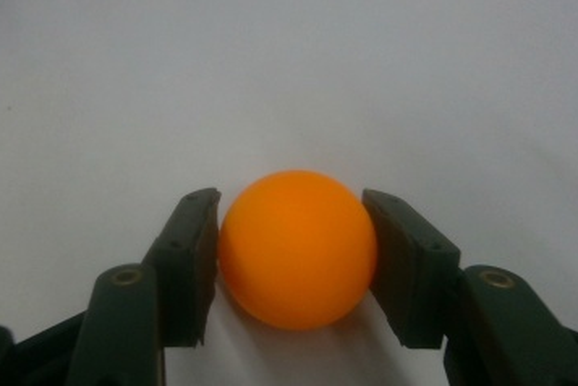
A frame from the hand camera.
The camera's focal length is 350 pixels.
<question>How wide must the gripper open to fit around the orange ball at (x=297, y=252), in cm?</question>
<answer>approximately 3.7 cm</answer>
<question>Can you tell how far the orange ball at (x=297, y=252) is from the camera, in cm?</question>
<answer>approximately 7.4 cm</answer>
